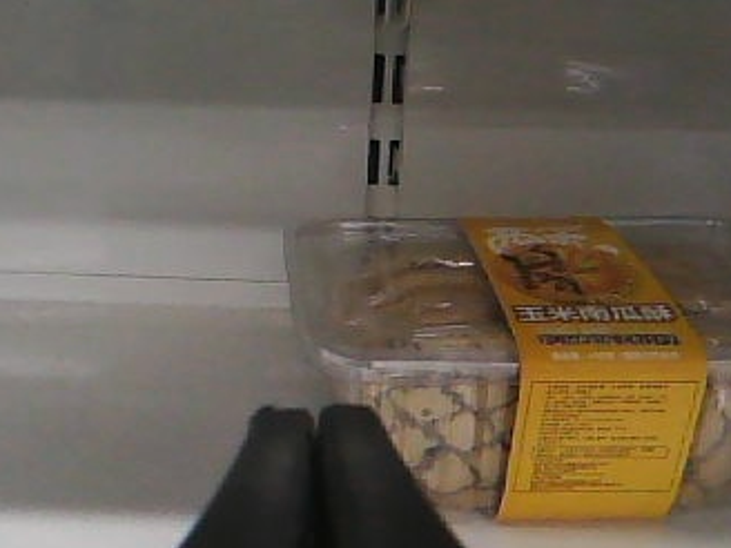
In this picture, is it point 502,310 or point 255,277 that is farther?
point 255,277

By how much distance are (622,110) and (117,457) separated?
0.329 m

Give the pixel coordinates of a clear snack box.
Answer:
(560,359)

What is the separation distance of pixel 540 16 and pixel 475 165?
3.57 inches

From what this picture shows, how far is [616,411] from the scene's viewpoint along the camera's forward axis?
17.74 inches

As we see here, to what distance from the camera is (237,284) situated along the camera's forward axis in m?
0.655

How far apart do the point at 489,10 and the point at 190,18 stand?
0.162 metres

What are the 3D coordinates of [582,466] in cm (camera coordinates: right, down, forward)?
(8.9, 7.9, 46.4)

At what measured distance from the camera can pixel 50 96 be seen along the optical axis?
0.609 metres

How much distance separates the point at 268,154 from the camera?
0.624 metres

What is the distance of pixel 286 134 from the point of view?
24.39 inches

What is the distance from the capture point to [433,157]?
0.626m

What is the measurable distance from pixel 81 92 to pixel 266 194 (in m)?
0.120

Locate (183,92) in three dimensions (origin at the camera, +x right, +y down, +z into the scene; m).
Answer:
(-0.101, -0.102, 0.608)

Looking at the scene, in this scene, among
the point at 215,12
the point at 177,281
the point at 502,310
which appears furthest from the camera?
the point at 177,281

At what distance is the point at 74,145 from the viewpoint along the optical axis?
621 mm

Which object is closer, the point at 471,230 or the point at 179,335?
the point at 471,230

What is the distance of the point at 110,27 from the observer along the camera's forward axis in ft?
1.944
